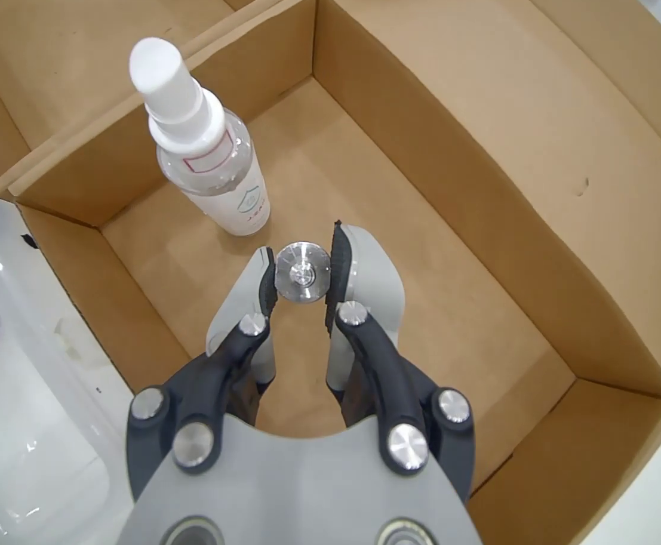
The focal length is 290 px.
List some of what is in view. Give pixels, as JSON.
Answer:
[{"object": "small metal disc", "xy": [303, 286]}]

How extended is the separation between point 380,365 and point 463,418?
0.022 m

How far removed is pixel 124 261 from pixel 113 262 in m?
0.011

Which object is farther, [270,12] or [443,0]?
[443,0]

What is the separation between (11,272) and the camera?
0.187m

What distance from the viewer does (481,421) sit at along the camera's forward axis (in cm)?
20.7

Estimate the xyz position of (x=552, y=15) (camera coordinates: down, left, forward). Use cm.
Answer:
(-22.5, -19.7, 21.8)

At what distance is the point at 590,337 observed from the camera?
0.181 m

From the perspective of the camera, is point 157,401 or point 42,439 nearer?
point 157,401

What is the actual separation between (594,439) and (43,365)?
365 mm

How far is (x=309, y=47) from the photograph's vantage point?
0.184m

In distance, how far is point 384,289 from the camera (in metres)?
0.102

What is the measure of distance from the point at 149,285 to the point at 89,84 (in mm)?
174

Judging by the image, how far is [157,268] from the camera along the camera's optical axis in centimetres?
19.2

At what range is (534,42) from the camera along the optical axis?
198 millimetres

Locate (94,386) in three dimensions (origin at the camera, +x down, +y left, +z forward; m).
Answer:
(0.080, 0.165, 0.189)

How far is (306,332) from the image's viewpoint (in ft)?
0.656

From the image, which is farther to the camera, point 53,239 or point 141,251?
point 141,251
